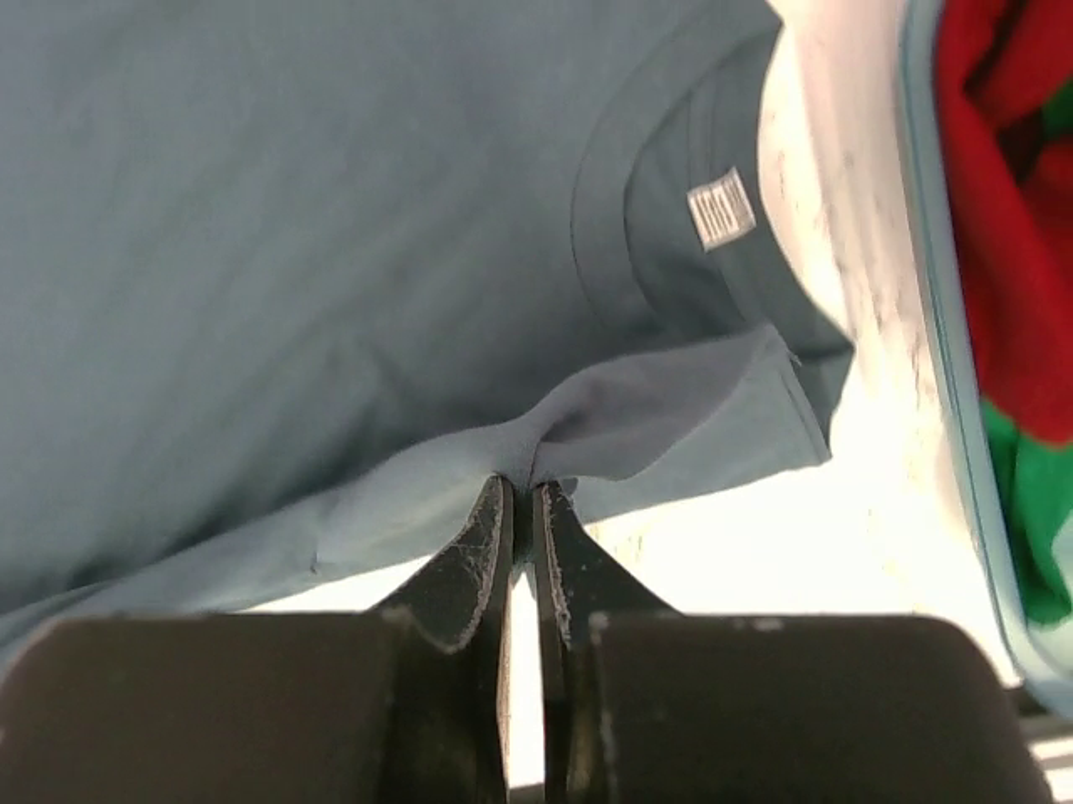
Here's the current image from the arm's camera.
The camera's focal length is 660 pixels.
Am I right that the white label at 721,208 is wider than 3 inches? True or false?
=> false
